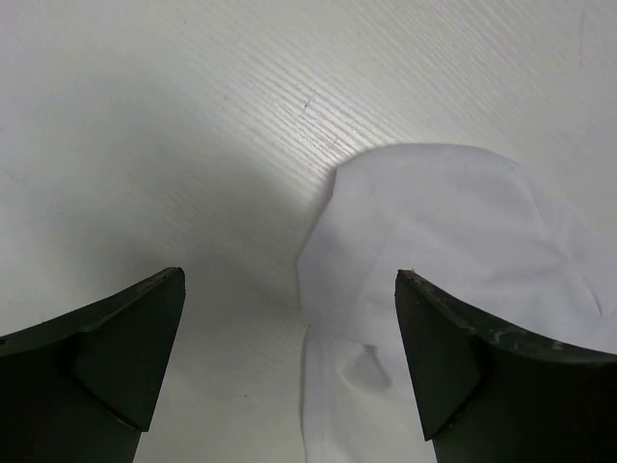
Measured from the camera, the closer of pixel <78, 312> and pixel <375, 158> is pixel <78, 312>.
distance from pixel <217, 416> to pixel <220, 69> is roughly 8.0 inches
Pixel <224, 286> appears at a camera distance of 8.7 inches.
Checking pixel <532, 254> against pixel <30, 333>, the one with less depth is pixel <30, 333>.
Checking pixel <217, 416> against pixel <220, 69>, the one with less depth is pixel <220, 69>.
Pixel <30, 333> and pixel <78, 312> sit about 0.6 inches from each other.
